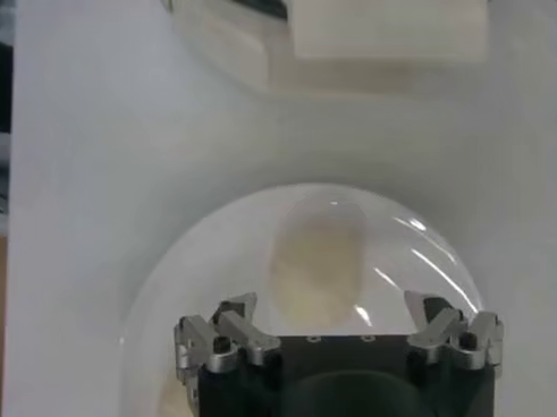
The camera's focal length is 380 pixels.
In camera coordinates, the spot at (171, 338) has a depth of 0.31 m.
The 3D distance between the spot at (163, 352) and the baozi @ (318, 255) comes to 0.15 m.
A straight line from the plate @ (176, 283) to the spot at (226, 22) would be 0.23 m long.
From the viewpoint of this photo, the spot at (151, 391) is 0.31 m away.
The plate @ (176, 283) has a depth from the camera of 0.31 m.
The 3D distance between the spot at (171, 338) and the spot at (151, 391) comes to 0.05 m.
